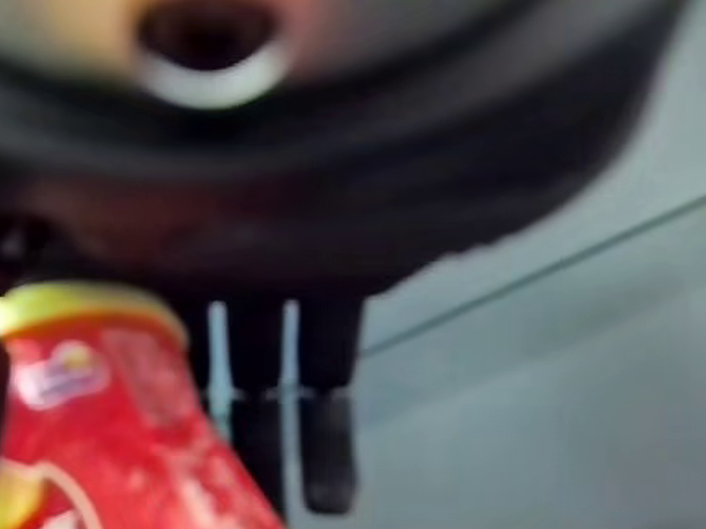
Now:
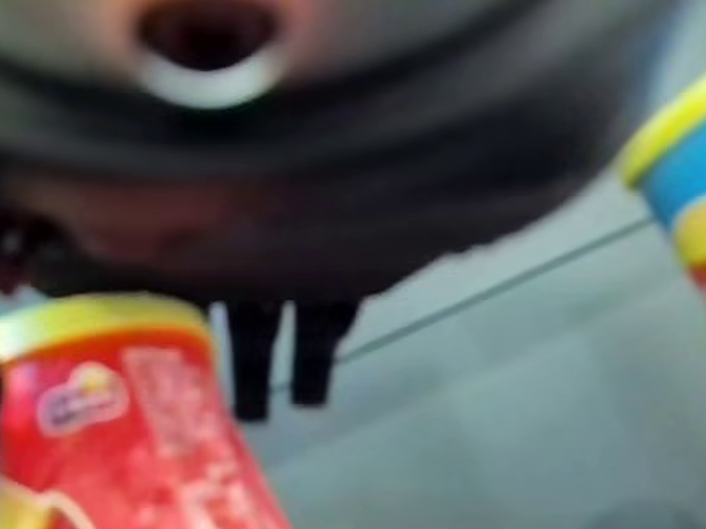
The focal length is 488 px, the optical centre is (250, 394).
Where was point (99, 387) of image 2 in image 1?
moved
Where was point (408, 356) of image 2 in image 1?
[630, 257]
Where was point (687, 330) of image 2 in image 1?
out of view
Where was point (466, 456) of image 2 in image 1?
[702, 368]
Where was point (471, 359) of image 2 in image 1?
out of view
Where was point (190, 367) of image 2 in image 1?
moved
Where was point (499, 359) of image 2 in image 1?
out of view
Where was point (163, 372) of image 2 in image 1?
moved
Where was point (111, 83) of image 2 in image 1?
on the gripper
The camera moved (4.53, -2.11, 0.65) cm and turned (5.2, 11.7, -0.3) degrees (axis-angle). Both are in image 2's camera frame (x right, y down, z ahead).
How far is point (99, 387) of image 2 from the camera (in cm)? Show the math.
Same point in image 1: it moved, so can't triangulate
Depth by eye ~ 7.8 cm
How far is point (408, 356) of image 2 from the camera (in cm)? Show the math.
Same point in image 1: (630, 257)
Lens distortion: small
With the camera's turn undone = (630, 257) rotated by (-5.2, -11.7, 0.3) degrees = (485, 319)
Shift in x = 485 - 408 = 77 px
Pixels from centre = 485 - 250 = 235 px
Depth = (focal length * move right - pixels from centre * move ahead) / shift = (488 * 4.53 - 235 * 0.65) / 77 = (2210.64 - 152.75) / 77 = 2057.89 / 77 = 26.7 cm
